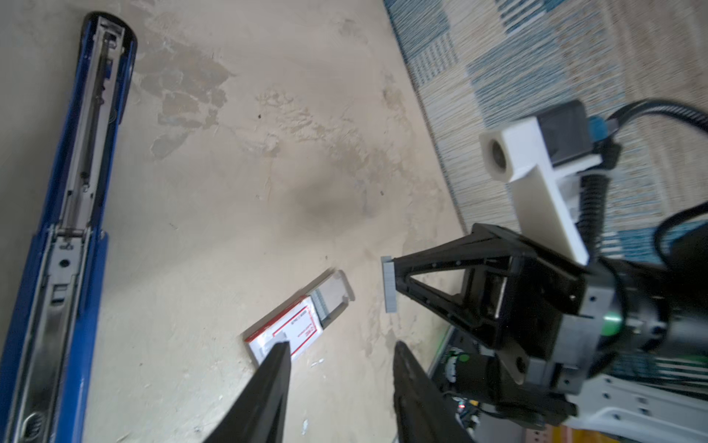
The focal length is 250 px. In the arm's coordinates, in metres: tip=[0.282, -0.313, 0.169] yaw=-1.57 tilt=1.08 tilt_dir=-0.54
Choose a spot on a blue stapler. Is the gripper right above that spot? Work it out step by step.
Blue stapler: at (76, 192)
Spot straight below the gripper: (205, 341)
Gap right in the image ≈ -0.093 m
Gap up in the image ≈ 0.077 m
Image right, in the arm's axes = (cos(yaw), sin(yaw)) = (cos(-1.57), sin(-1.57)) = (0.001, -1.000)
Image up, in the arm's axes = (-sin(yaw), cos(yaw)) = (1.000, 0.001)
Move = gap right * image right + gap up * image up = -0.093 * (0.001, -1.000) + 0.077 * (1.000, 0.001) = (0.077, 0.093) m
Target = tip + move = (0.282, -0.313) + (0.077, 0.093) = (0.359, -0.220) m
Length of the move = sqrt(0.077^2 + 0.093^2) = 0.121 m
Lined up (within 0.02 m)? 0.121 >= 0.02, so no
